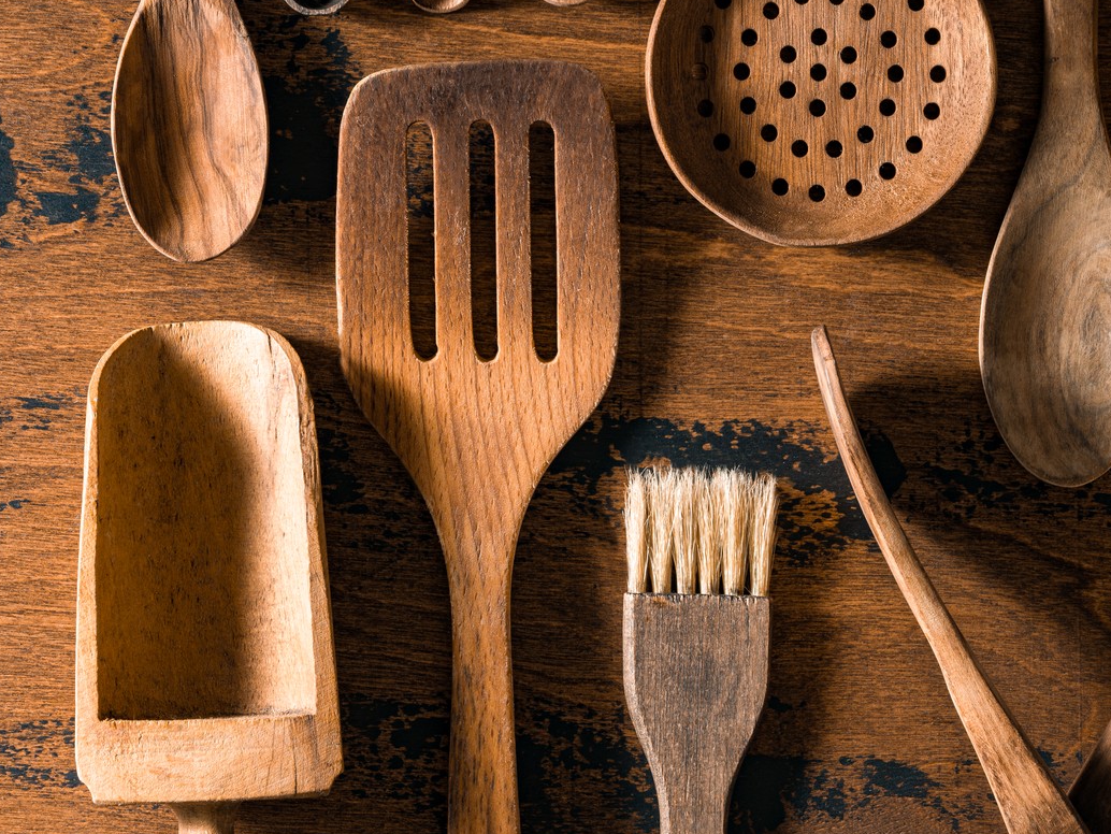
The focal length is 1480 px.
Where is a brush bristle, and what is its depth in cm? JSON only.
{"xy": [701, 532], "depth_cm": 42.0}
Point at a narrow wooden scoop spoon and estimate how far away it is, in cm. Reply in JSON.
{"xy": [1068, 207], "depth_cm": 43.1}
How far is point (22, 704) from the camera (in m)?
0.441
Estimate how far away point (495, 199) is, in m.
0.433
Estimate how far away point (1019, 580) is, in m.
0.438
